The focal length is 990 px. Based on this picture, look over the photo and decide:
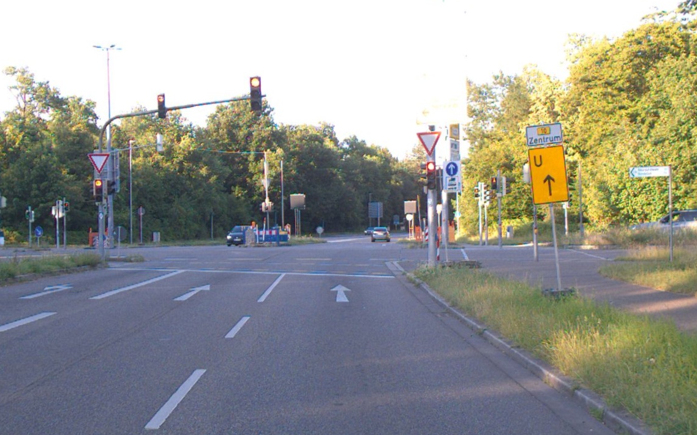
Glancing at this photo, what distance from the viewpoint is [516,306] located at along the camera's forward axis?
14.3m

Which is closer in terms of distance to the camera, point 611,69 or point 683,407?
point 683,407

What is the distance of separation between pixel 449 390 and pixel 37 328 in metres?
7.40

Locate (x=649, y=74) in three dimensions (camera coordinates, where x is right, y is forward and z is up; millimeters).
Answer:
(22269, 73462, 10076)

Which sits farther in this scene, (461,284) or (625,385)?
(461,284)

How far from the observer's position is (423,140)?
30217mm

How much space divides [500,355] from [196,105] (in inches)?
1003

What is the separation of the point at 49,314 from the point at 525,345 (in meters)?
8.23

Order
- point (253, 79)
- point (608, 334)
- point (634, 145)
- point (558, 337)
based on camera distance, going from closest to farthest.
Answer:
point (558, 337)
point (608, 334)
point (253, 79)
point (634, 145)

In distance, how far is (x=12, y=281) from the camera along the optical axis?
2432cm

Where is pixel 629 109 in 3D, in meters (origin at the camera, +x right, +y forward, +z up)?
(20.72, 73.07, 7.63)

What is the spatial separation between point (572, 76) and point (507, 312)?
66.2 m

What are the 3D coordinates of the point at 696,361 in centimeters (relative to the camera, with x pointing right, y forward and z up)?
(314, 896, -124)

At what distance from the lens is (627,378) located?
8.55 meters

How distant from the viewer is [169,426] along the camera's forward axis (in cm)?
746

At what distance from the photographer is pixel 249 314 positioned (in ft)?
54.2

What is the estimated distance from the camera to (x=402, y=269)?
1214 inches

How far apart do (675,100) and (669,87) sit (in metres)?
3.08

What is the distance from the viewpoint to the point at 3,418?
25.3 feet

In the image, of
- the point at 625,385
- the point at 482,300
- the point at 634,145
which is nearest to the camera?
the point at 625,385

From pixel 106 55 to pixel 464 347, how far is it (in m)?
66.2

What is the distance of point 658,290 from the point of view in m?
19.0

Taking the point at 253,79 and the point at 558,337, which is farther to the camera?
the point at 253,79
